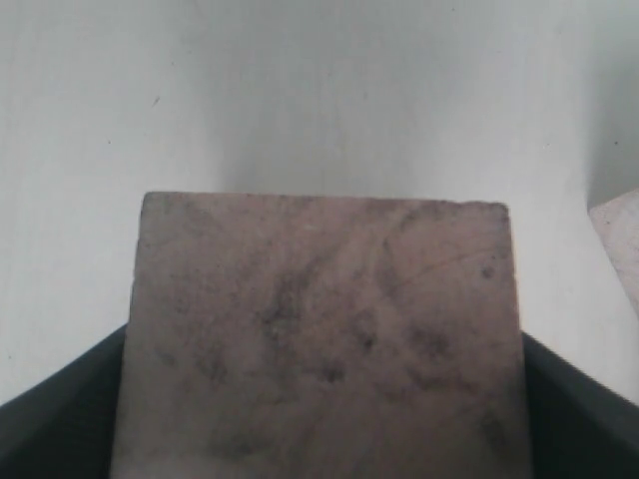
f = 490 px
[request] Is it the case that the spot at (477, 155) lies farther from the camera than the spot at (297, 283)?
[reply] yep
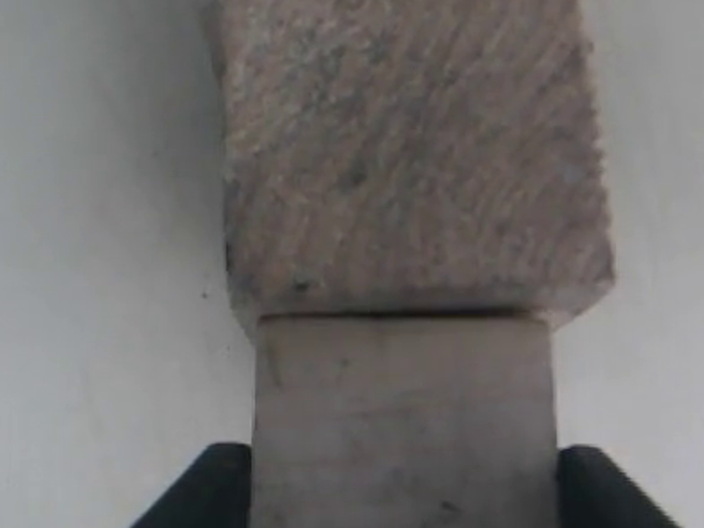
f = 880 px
[request] Is it the case that the spot at (365, 406) lies farther from the camera than the spot at (17, 322)?
[reply] nope
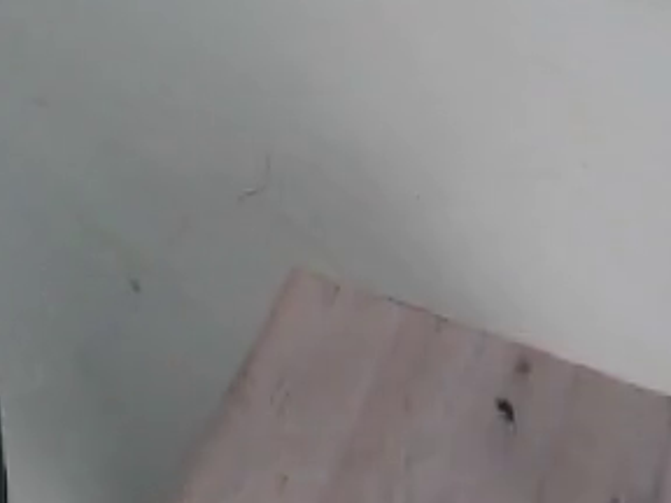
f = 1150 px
[request] Is it the case that the spot at (513, 422) lies farther from the camera than the spot at (36, 455)?
[reply] nope
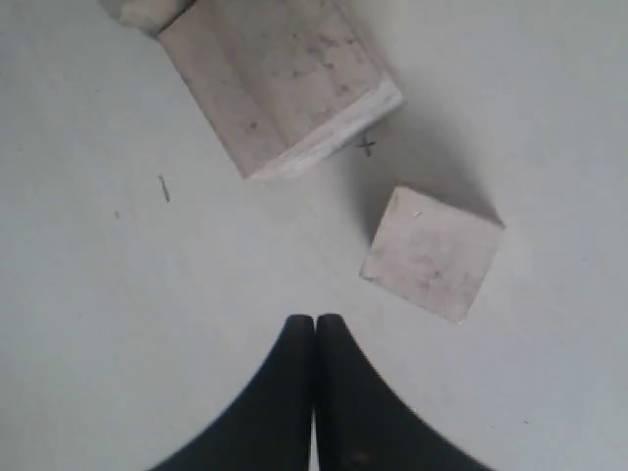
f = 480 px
[request] Is it the case that the spot at (42, 28) lies farther from the camera than the spot at (505, 124)?
[reply] yep
